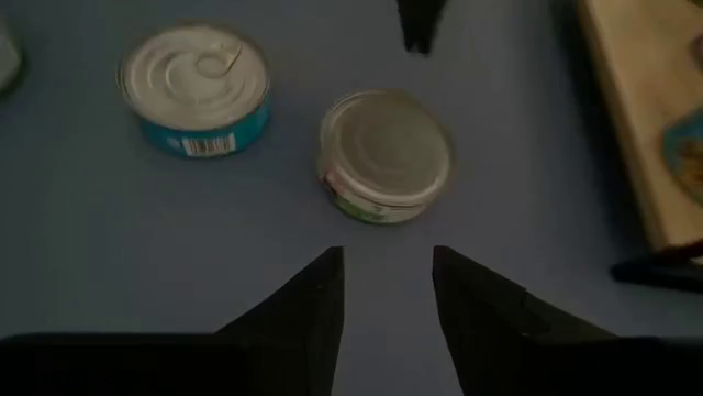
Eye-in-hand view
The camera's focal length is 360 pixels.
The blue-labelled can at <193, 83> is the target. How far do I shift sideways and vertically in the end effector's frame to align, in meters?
0.106 m left, then 0.046 m up
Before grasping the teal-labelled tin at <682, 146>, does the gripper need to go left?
nope
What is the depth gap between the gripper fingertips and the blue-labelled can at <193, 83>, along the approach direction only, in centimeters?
about 12.6 cm
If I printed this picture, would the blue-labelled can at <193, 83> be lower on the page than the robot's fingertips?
nope
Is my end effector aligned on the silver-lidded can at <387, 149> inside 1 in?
yep
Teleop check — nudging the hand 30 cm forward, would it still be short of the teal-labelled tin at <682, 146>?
nope
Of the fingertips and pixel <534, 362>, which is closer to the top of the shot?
the fingertips
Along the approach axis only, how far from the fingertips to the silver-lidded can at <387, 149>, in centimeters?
about 11.7 cm
